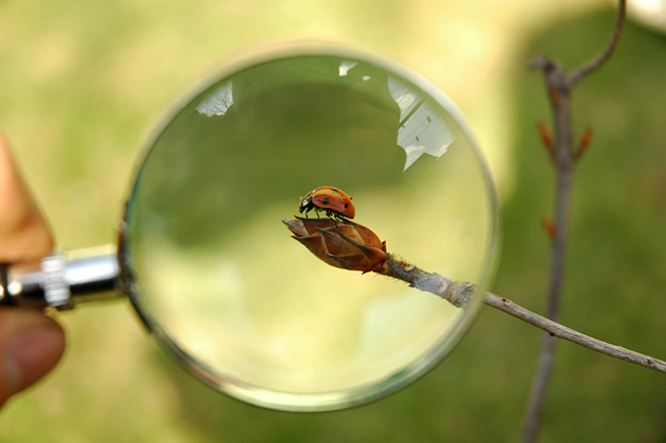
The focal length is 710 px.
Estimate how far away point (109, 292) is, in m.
0.118
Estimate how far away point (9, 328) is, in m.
0.119
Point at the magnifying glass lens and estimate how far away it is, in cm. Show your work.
Position in the image: (254, 258)
Edge pixels: (180, 361), (433, 87)
Span in the image = √((433 − 180)² + (361 − 87)²) = 373 px
Actual span ≈ 5.8 cm
Depth = focal length × actual span / span in the image = 710 × 5.8 / 373 = 11.0 cm
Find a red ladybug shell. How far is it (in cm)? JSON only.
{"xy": [328, 202], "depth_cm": 9.7}
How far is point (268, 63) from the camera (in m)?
0.112
